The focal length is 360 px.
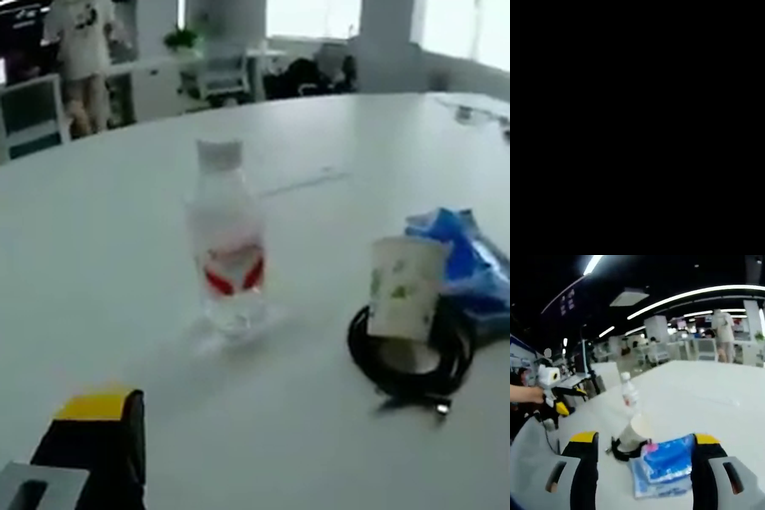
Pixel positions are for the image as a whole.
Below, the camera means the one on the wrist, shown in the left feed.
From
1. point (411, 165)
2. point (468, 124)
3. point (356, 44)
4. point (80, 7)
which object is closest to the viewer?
point (411, 165)

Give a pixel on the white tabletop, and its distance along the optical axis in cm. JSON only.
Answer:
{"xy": [80, 263], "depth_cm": 42.6}

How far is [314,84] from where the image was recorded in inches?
97.51

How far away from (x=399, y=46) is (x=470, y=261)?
1.54 metres

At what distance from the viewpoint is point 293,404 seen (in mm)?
263

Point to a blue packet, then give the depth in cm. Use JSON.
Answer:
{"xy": [473, 273], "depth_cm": 30.3}

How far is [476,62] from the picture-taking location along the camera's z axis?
1912 millimetres

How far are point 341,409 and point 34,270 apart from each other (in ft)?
1.34

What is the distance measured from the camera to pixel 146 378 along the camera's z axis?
28.8 cm

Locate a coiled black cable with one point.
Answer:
(411, 351)

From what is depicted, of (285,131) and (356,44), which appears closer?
(285,131)

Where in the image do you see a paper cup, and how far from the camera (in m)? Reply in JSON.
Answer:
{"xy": [404, 292], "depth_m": 0.263}

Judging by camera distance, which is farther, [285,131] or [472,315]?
[285,131]

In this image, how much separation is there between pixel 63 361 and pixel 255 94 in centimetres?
316.4

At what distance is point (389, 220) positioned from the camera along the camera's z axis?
477 mm

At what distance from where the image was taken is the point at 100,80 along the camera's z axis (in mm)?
2212

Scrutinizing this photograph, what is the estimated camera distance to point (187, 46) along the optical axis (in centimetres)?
309.6

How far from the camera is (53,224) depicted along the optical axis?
51.3 centimetres

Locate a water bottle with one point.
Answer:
(224, 246)

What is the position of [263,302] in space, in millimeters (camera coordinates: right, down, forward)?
(7, 40, 306)

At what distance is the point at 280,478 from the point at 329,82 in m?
2.80

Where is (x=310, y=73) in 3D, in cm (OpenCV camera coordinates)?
(38.8, -138.5, 248.5)
